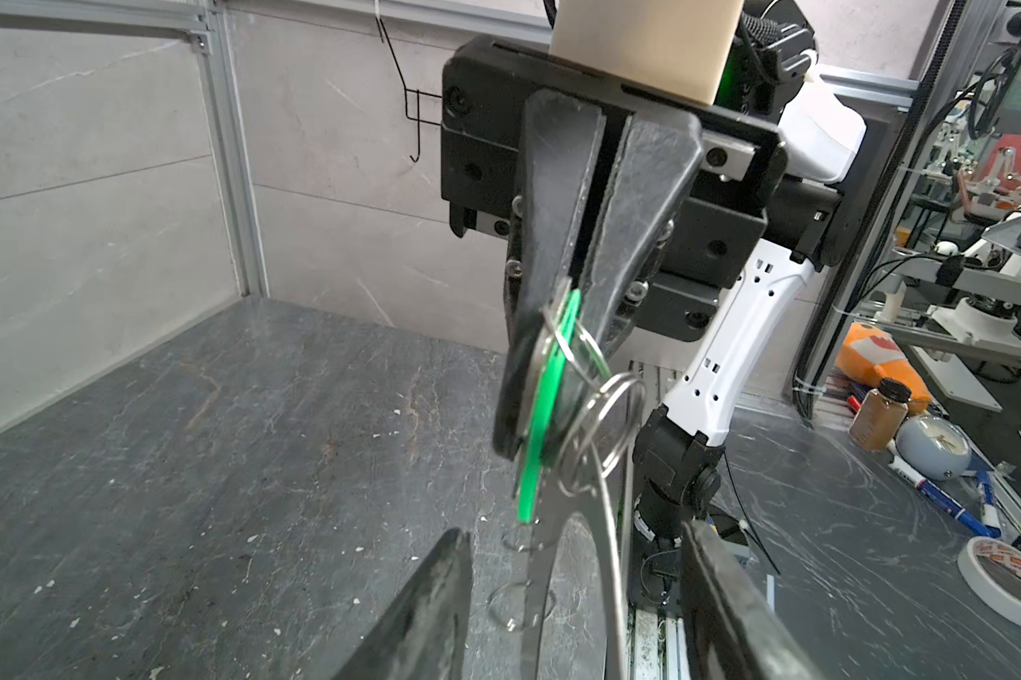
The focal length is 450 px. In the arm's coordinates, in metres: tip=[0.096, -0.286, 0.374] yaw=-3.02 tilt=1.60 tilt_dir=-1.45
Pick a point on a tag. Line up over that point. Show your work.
Tag: at (540, 420)
Where the gripper would land: (572, 558)
Offset right in the picture: about -0.009 m
Offset up in the picture: about 0.000 m
Picture right, in the arm's axes = (cos(yaw), sin(yaw)) = (cos(-3.02), sin(-3.02)) = (-0.993, -0.121)
Picture up, in the arm's axes = (-sin(yaw), cos(yaw)) = (0.121, -0.993)
Move = offset right * picture right + offset up * picture up = -0.009 * (-0.993, -0.121) + 0.000 * (0.121, -0.993) = (0.009, 0.001) m
Target = tip + move = (0.096, -0.286) + (0.009, 0.001) = (0.105, -0.285) m
Distance to move = sqrt(0.009^2 + 0.001^2) = 0.009 m
Lined up to begin with (within 0.02 m)? 0.009 < 0.02, so yes
